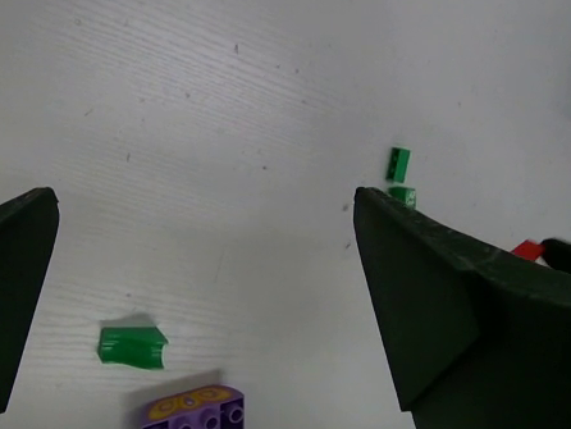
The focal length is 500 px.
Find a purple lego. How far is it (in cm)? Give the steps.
Position in the image: (205, 415)
Endpoints: (142, 414), (243, 414)
Apparent size = 243 - 142 = 101 px
Actual size ≈ 5.9 cm
Distance from the camera = focal length × actual size / apparent size = 500 × 5.9 / 101 = 29.2 cm
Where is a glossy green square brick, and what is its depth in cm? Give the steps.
Position in the image: (398, 163)
Endpoints: (395, 181), (401, 149)
Apparent size = √((401 - 395)² + (181 - 149)²) = 33 px
Actual size ≈ 2.2 cm
Distance from the camera = focal length × actual size / apparent size = 500 × 2.2 / 33 = 33.3 cm
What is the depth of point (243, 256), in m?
0.305
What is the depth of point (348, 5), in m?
0.322
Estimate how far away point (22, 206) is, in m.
0.127
